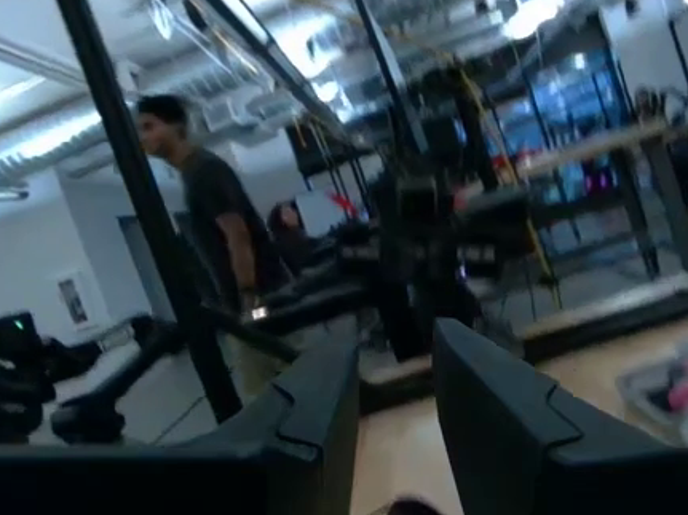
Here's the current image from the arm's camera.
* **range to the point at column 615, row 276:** 340.9 cm
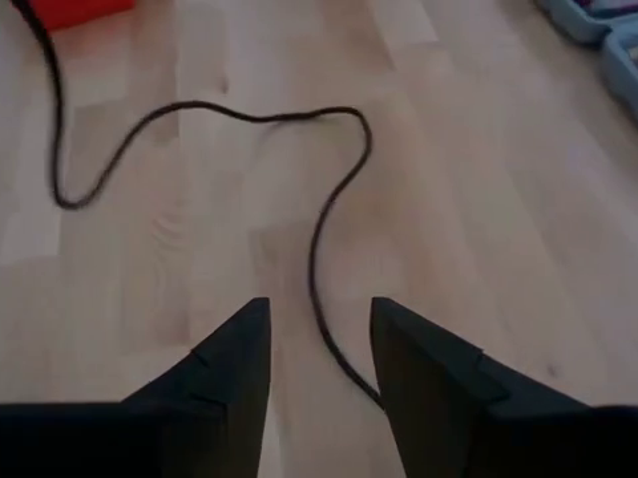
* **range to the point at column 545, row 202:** 28.4 cm
